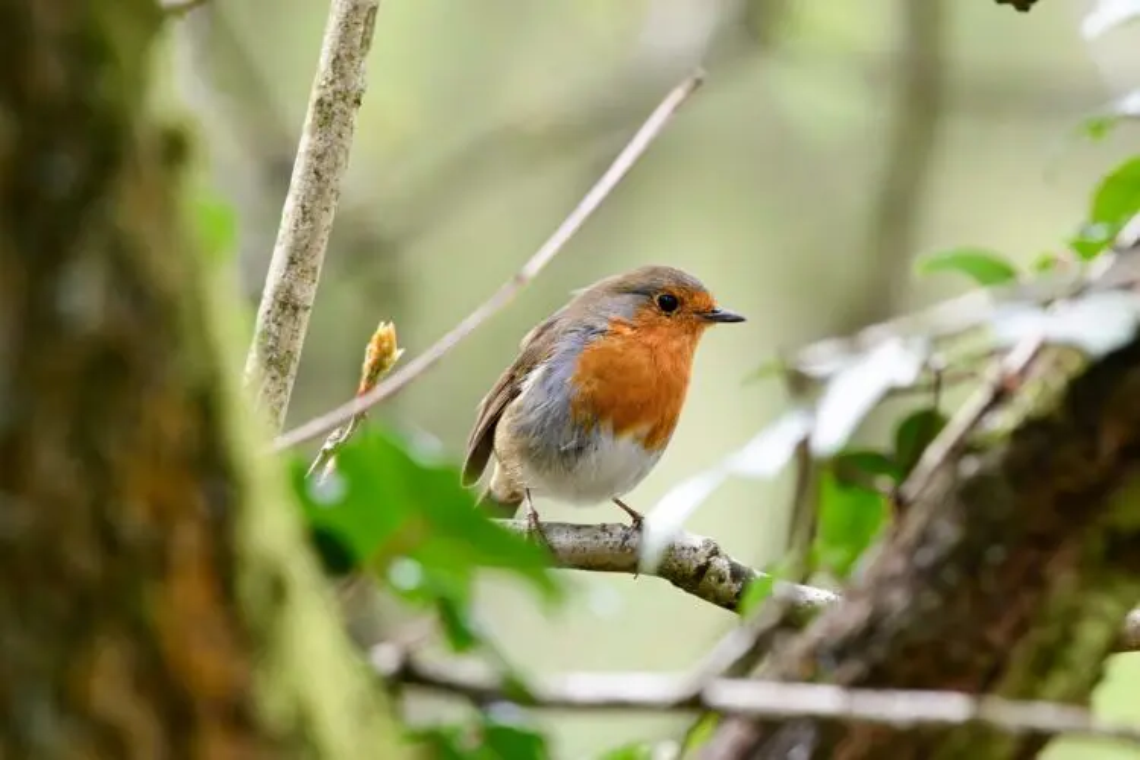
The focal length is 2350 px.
**Question:** How far is the green leaf at (417, 514) from me, looking through this camera?
a) 1.207 metres
b) 0.745 metres
**Answer:** b

**Question:** How far is the diagonal branch at (514, 281) from me, looking through this camera?
a) 1.823 metres
b) 0.864 metres
**Answer:** b

**Question:** From the image, estimate how long the diagonal branch at (514, 281) really is.
a) 0.208 metres
b) 0.408 metres
c) 0.105 metres
**Answer:** a

**Question:** How long is the green leaf at (417, 514), as best you can tell?
a) 0.091 metres
b) 0.048 metres
**Answer:** a

